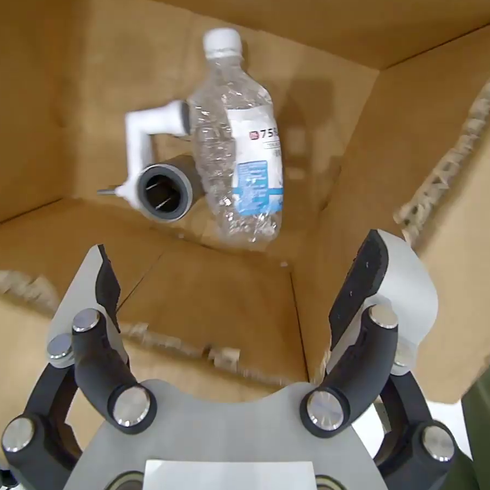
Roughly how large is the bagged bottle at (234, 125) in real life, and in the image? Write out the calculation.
Physical size: about 18.1 cm
Edges: (225, 27), (246, 245)
Apparent size = sqrt((246 - 225)^2 + (245 - 27)^2) = 219 px
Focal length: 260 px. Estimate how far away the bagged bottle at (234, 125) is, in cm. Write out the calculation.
Distance = focal length * physical size / apparent size = 260 * 18.1 / 219 = 21.5 cm
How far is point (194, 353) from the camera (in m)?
0.178
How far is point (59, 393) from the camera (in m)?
0.076
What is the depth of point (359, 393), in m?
0.064
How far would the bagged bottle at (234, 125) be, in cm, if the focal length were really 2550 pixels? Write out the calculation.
Distance = focal length * physical size / apparent size = 2550 * 18.1 / 219 = 210.8 cm
